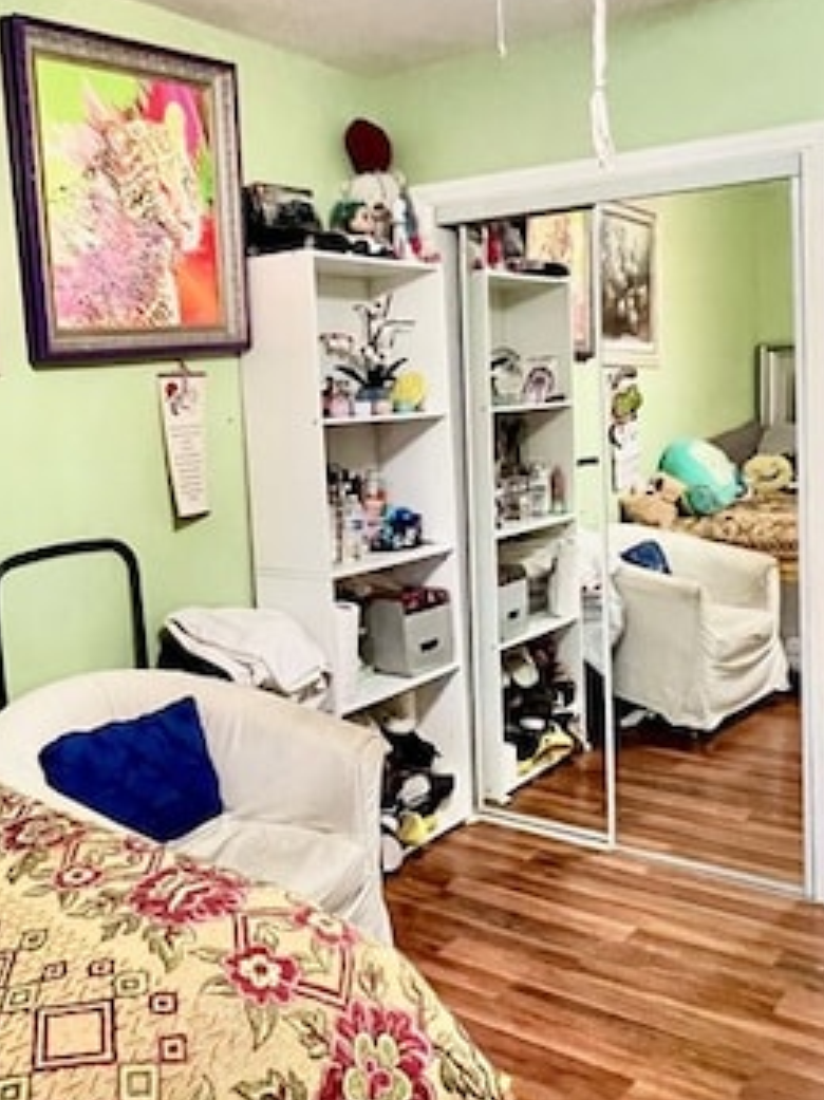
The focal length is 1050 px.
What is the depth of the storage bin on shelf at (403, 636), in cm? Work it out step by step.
Edge pixels: (361, 631), (455, 631)
True size ≈ 28.8 cm
Apparent size = 455 - 361 = 94 px
Distance = focal length · true size / apparent size = 1050 · 28.8 / 94 = 321.7 cm
